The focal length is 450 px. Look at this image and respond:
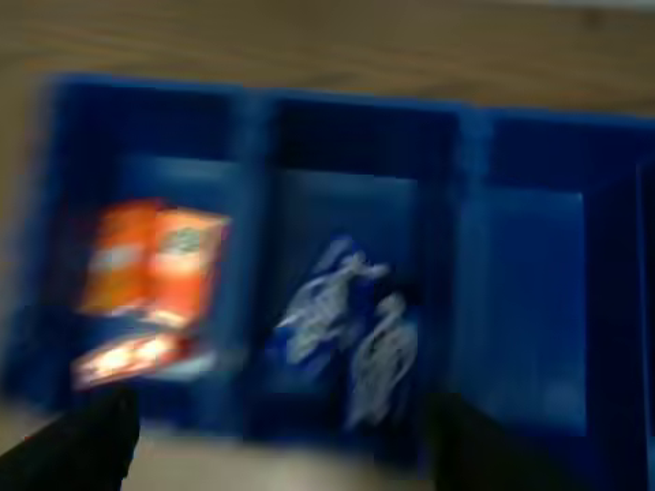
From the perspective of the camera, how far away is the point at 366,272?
0.776ft

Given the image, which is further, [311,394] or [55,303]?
[311,394]

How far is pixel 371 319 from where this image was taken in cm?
22.8

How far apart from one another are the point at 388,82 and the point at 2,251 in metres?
0.268

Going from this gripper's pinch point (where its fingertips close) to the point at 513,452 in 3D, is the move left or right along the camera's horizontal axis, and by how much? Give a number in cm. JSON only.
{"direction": "right", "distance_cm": 3.7}

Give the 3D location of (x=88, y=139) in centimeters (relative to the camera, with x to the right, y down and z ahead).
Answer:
(-12.0, -5.3, 21.2)

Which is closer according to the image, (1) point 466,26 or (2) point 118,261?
(2) point 118,261

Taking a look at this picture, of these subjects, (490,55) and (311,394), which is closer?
(311,394)

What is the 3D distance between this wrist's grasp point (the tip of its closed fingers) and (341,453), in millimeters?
137

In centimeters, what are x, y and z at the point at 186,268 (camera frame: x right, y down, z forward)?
(-7.6, 1.2, 23.5)

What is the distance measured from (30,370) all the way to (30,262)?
1.95 inches

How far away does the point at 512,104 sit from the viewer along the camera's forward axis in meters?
0.295

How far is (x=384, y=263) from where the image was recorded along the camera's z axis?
0.861ft

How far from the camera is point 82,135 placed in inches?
8.18

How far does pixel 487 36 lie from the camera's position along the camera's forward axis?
0.304 m

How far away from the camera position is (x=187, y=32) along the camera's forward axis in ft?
0.975

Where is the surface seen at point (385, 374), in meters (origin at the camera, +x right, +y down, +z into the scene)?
(0.028, 0.064, 0.225)

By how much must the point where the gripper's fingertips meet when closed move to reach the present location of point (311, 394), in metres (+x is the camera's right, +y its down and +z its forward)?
(0.001, 0.050, 0.143)

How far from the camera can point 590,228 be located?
26.9 centimetres

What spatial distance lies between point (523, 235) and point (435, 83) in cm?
11.0

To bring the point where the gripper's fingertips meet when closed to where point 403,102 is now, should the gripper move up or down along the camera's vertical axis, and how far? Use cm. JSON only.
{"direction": "up", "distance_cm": 9.4}

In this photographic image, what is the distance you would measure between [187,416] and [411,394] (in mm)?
113

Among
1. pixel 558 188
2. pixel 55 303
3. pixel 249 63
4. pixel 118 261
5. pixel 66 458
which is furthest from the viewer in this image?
pixel 249 63

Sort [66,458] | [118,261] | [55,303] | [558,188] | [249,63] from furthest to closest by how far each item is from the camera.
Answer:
[249,63] → [558,188] → [118,261] → [55,303] → [66,458]

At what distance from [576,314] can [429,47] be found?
188 millimetres

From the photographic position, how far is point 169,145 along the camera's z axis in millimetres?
252

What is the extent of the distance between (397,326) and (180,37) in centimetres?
23.7
